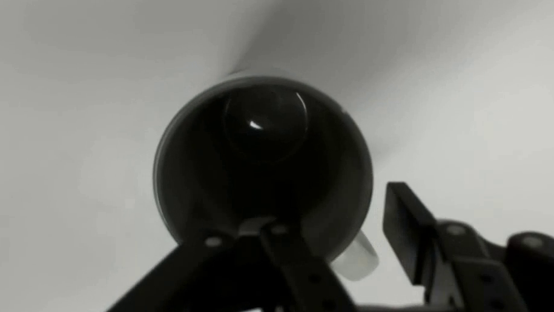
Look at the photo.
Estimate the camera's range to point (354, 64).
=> Point (354, 64) sits about 28.5 centimetres away.
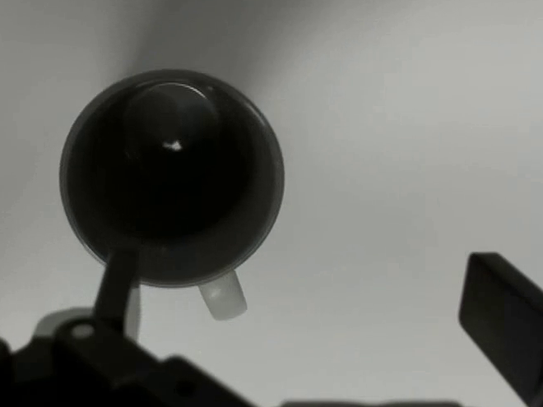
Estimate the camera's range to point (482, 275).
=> Point (482, 275) sits about 15.8 centimetres away.
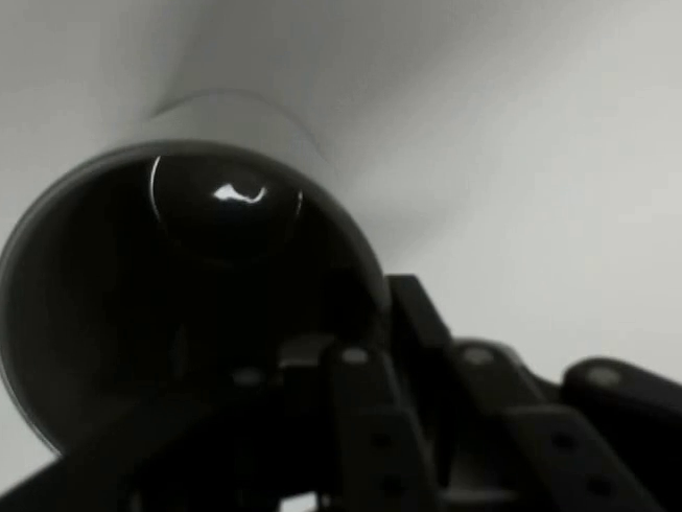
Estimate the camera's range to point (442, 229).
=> Point (442, 229) sits about 29.8 centimetres away.
